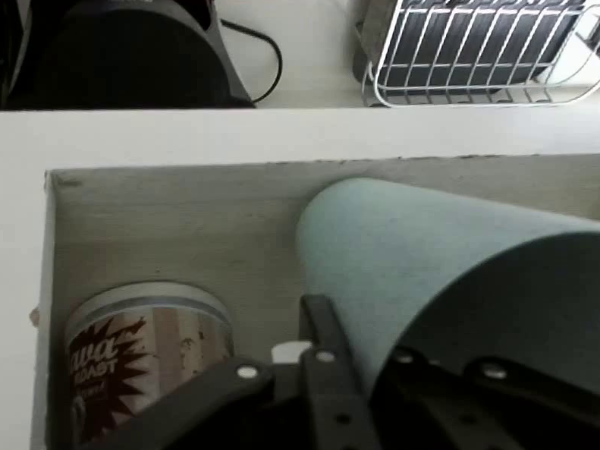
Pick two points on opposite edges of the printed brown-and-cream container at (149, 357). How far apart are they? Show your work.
Real size ≈ 8.3 cm
Opposite edges: (67, 386), (211, 295)
Apparent size = √((211 − 67)² + (386 − 295)²) = 170 px
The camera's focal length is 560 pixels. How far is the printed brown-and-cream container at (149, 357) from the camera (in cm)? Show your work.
Distance from the camera = focal length × real size ÷ apparent size = 560 × 8.3 ÷ 170 = 27.3 cm
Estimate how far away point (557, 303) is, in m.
0.163
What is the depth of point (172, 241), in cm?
25.9
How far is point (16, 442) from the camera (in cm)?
14.6
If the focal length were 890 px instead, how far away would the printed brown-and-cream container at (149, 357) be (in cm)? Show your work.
Distance from the camera = focal length × real size ÷ apparent size = 890 × 8.3 ÷ 170 = 43.5 cm
